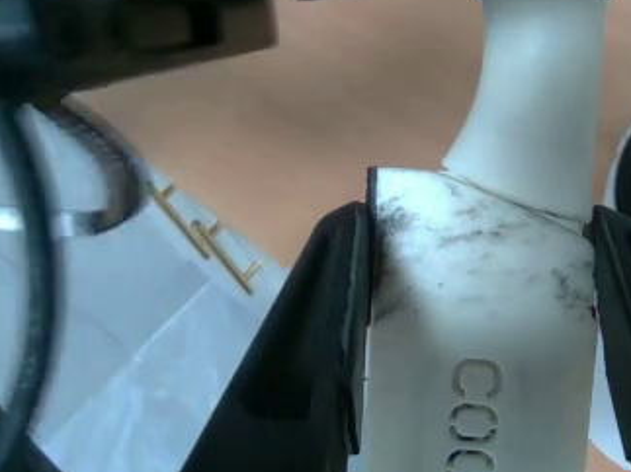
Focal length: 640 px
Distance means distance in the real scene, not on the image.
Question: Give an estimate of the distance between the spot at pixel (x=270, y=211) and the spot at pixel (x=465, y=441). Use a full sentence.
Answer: The spot at pixel (x=270, y=211) and the spot at pixel (x=465, y=441) sit about 43.0 centimetres from each other.

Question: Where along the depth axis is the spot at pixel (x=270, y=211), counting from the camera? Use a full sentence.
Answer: In camera coordinates, the spot at pixel (x=270, y=211) has a depth of 55.4 centimetres.

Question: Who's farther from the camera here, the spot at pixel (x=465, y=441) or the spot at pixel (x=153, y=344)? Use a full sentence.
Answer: As for the spot at pixel (x=465, y=441) and the spot at pixel (x=153, y=344), the farther away is the spot at pixel (x=153, y=344).

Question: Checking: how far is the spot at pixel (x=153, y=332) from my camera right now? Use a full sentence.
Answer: Along the camera's viewing axis, the spot at pixel (x=153, y=332) is 142.3 centimetres out.

